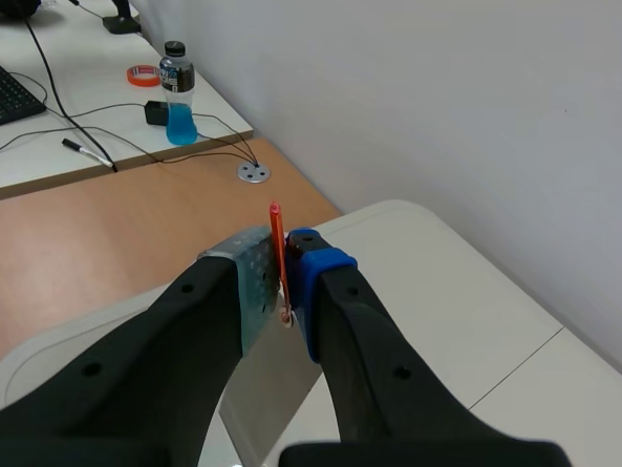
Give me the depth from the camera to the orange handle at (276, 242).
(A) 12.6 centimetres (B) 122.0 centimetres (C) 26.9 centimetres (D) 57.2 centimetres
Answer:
A
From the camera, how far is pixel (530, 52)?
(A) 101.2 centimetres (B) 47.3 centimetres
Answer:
B
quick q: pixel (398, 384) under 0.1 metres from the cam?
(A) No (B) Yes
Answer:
B
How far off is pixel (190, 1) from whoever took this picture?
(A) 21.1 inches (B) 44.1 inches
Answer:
B
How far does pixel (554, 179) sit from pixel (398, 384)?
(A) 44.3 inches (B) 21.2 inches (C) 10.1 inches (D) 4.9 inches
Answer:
B
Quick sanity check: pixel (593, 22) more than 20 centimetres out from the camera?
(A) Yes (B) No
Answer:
A
